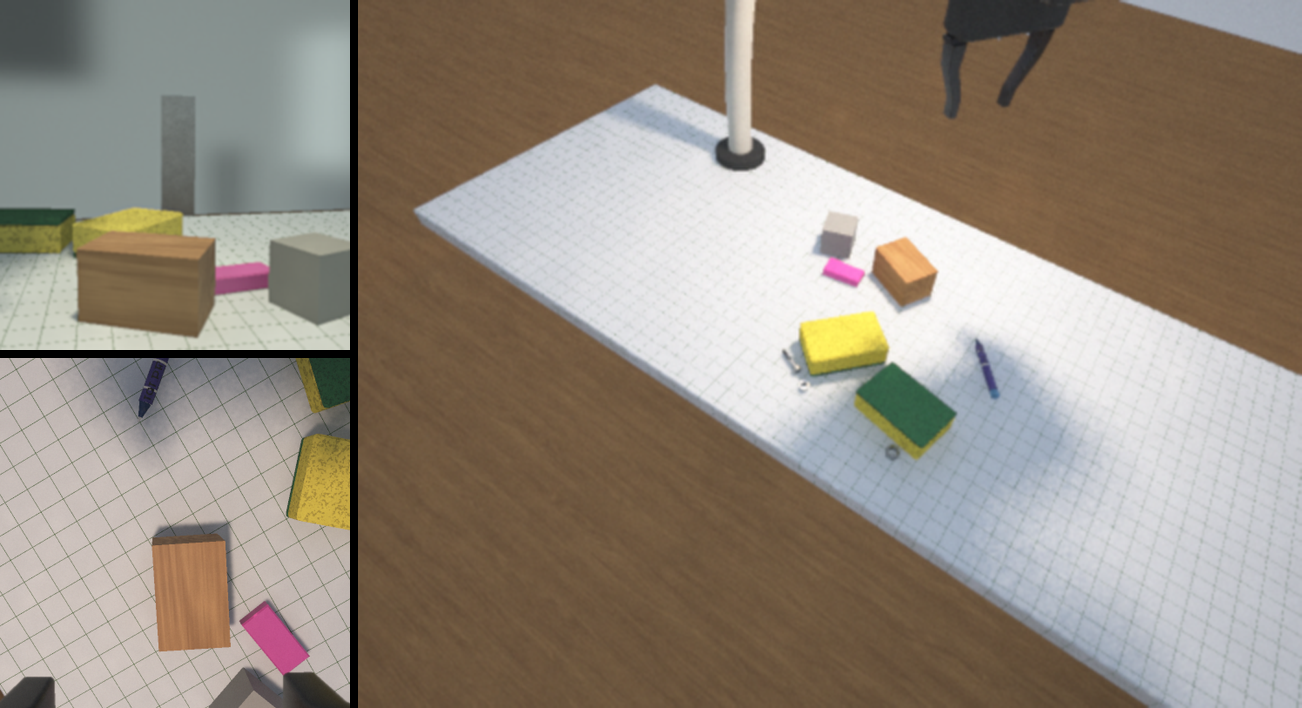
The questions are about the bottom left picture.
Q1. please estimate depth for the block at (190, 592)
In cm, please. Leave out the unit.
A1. 37.3

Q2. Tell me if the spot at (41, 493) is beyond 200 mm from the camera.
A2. Yes

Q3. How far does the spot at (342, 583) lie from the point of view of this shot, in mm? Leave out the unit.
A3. 428

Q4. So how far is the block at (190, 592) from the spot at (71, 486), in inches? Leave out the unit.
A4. 5.4

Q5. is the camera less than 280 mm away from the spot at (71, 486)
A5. No

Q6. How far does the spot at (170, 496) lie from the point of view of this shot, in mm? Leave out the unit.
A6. 415

